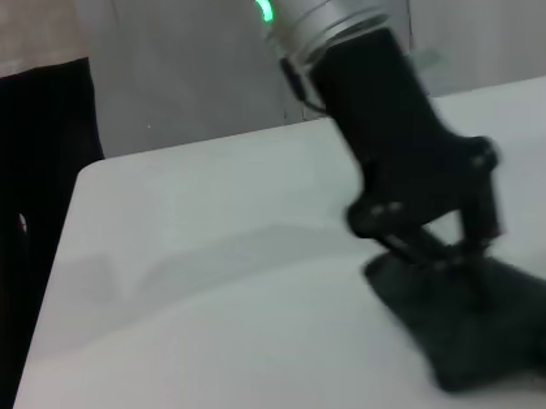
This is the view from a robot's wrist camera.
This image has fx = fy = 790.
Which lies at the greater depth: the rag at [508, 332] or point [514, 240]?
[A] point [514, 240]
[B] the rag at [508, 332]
[A]
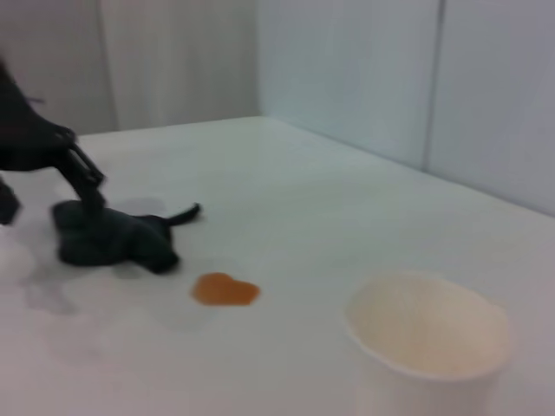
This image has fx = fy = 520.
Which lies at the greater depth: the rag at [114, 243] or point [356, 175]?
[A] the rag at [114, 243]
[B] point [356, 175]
[B]
